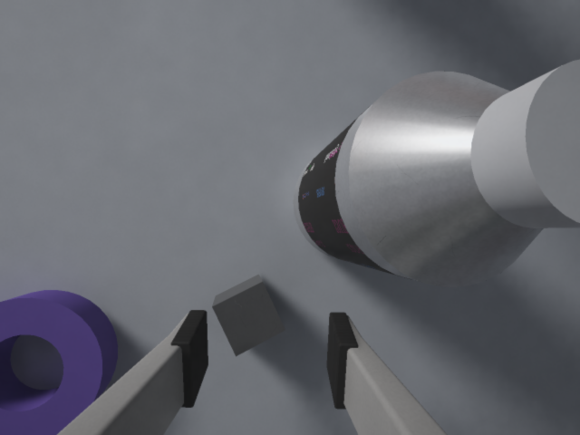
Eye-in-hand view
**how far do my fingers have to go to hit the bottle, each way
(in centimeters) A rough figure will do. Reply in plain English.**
Move the gripper 4 cm right, 7 cm up and 5 cm back.

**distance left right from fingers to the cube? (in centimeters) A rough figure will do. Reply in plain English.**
Just about 1 cm left.

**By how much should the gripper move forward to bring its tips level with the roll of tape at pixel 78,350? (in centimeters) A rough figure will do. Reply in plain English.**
1 cm ahead.

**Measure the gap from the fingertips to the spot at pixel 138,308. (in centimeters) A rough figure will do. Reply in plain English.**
My estimate: 7 cm.

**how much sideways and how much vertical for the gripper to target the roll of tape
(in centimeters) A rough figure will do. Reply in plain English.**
The offset is 8 cm left and 1 cm down.

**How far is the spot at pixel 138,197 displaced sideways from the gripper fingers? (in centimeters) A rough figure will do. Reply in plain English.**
Around 7 cm left.

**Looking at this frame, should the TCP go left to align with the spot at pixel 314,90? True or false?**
false

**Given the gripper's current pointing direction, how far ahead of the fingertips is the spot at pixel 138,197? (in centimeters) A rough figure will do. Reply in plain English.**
Roughly 5 cm.

